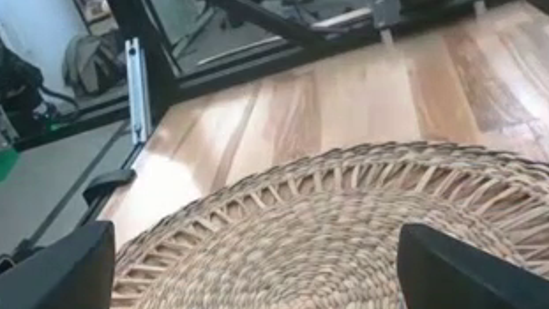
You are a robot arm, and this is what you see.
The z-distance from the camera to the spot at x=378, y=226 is 39.6 cm.
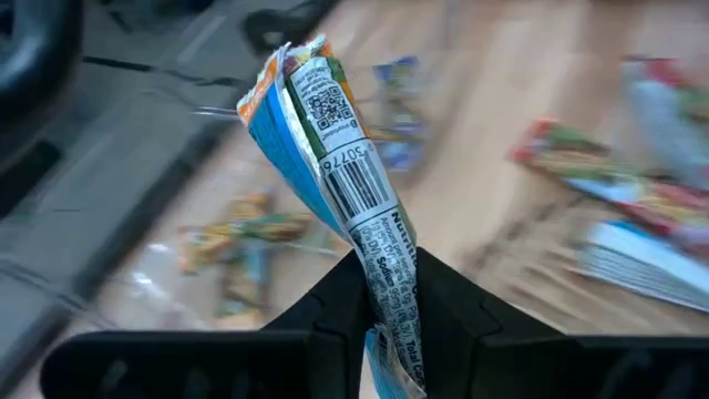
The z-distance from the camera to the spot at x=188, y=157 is 40.9 cm.
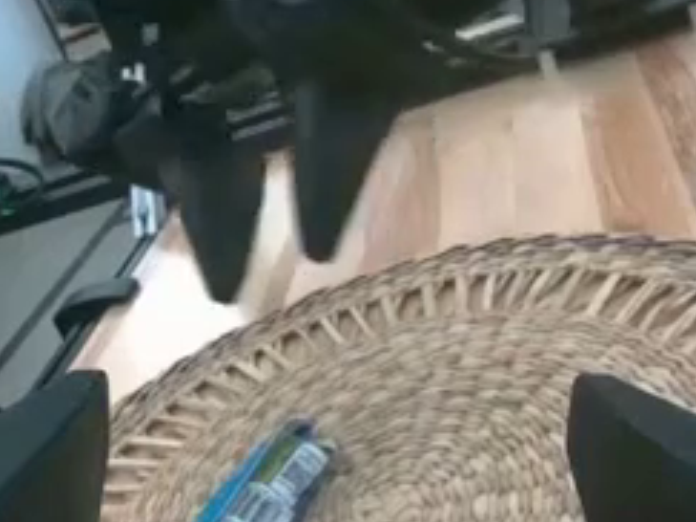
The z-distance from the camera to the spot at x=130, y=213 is 76.8 cm.
